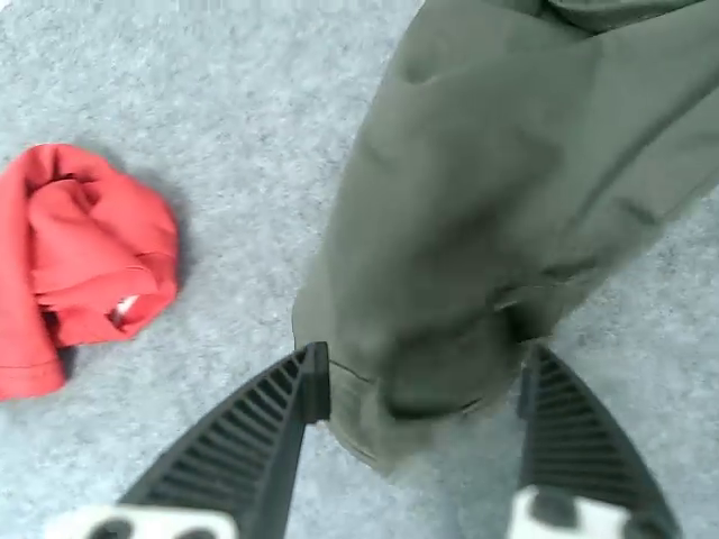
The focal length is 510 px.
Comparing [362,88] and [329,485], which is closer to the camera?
[329,485]

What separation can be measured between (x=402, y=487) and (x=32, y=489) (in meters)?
0.227

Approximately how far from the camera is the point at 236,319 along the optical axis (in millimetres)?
306

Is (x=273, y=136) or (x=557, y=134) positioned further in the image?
(x=273, y=136)

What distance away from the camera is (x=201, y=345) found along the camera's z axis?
1.008 ft

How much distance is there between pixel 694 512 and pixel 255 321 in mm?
246

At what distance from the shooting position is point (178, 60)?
0.356 meters

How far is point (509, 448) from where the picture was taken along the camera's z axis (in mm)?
262

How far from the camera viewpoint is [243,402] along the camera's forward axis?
0.345ft

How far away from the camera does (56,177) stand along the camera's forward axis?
1.049 feet

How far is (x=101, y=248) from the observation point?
281 mm

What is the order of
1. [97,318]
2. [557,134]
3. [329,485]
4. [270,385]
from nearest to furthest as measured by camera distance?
1. [270,385]
2. [557,134]
3. [329,485]
4. [97,318]

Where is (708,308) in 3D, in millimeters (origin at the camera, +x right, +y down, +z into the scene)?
(178, 19, 258)

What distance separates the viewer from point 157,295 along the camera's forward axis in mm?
306

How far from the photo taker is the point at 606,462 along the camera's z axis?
88 millimetres

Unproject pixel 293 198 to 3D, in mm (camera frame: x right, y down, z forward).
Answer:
(-40, -45, 316)

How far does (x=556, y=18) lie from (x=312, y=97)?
0.488 ft

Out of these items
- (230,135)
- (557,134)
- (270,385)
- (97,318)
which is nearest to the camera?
(270,385)

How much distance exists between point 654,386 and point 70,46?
17.53 inches

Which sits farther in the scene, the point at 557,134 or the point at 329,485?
the point at 329,485

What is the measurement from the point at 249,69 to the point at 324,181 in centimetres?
10.0

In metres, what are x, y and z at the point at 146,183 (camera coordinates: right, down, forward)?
(-0.141, -0.058, 0.339)

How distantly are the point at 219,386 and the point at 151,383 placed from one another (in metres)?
0.045
